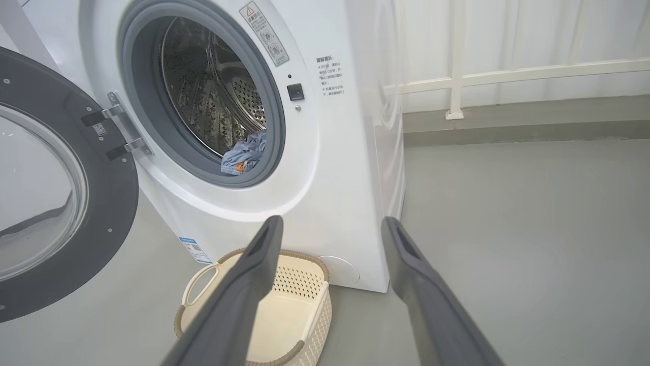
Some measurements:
Give me the direct distance from the spot at x=94, y=202 to the spot at x=156, y=173. (Unit: centimeters) Roughly is fine. Answer in a sentence. The vector from the spot at x=94, y=202 to the spot at x=156, y=173 has a length of 14 cm.
What's the distance to the spot at x=94, y=202 from the camera position? (Unit: centimeters) Roughly is fine. Answer in a sentence. The range from the camera to the spot at x=94, y=202 is 49 cm.
Please report the distance between the lens and the spot at x=175, y=62. (Unit: centimeters) Roughly is fine. Answer in a sentence. The z-distance from the camera to the spot at x=175, y=62 is 58 cm.
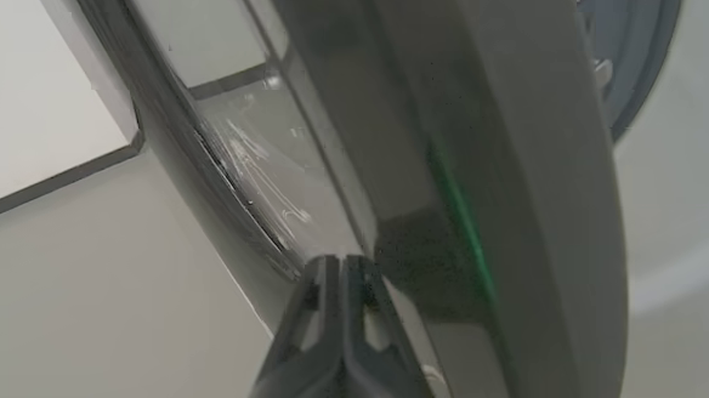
Give me the direct distance from the spot at x=685, y=66 to the spot at x=676, y=311. (Unit: centimeters) Roughly is fine. Answer in a sentence. The vector from the spot at x=685, y=66 to the spot at x=676, y=311 has a length of 13 cm.
What's the distance to the spot at x=703, y=248 from the camera position? (Unit: centimeters) Roughly is fine. Answer in a sentence. The range from the camera to the spot at x=703, y=248 is 30 cm.
Please report the distance between the lens and the spot at x=676, y=311. (Unit: centimeters) Roughly is fine. Answer in a sentence. The z-distance from the camera to the spot at x=676, y=311 is 32 cm.
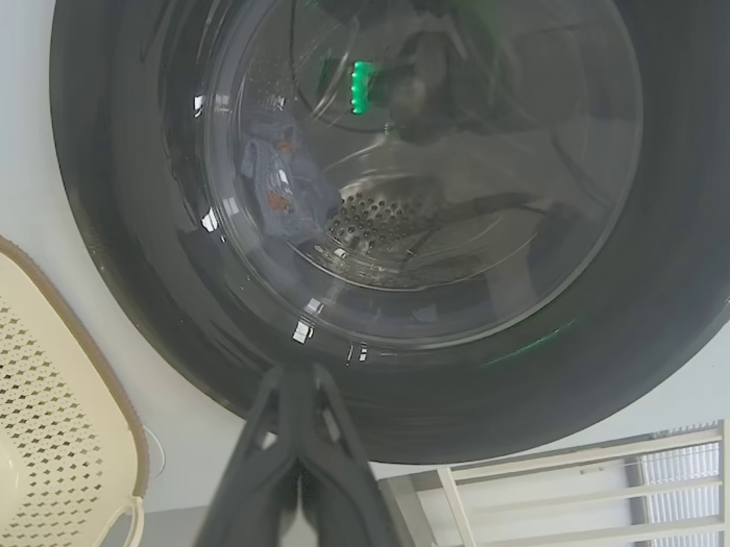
Give me the direct distance from the spot at x=415, y=159 to the spot at x=137, y=207. (Unit: centimeters) Roughly is fine. Answer in a sentence. The vector from the spot at x=415, y=159 to the spot at x=137, y=207 has a length of 21 cm.
What's the distance to the spot at x=137, y=207 from the camera position? (Unit: centimeters) Roughly is fine. Answer in a sentence. The range from the camera to the spot at x=137, y=207 is 37 cm.
Please report the distance between the lens and the spot at x=233, y=40. (Unit: centimeters) Roughly is fine. Answer in a sentence. The z-distance from the camera to the spot at x=233, y=40 is 36 cm.
